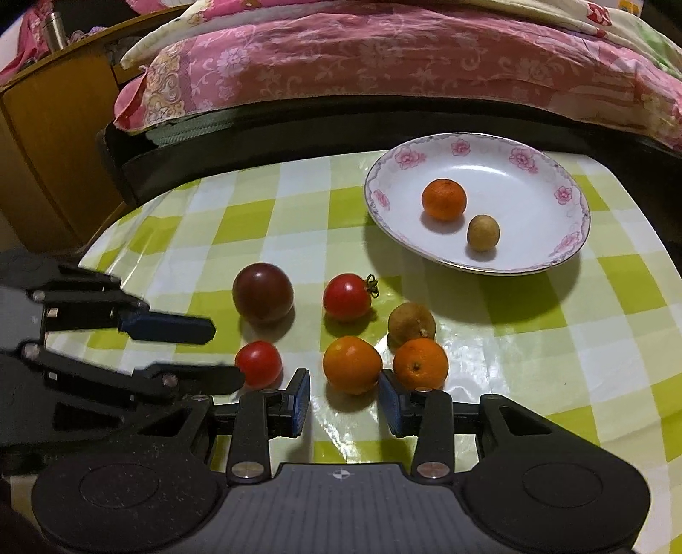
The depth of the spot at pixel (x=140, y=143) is 15 inches.
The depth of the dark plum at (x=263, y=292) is 8 inches.
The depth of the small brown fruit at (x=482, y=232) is 8 inches.
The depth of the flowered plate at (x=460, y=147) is 11 inches.
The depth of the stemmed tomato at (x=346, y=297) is 8 inches.
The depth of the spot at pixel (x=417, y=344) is 7 inches.
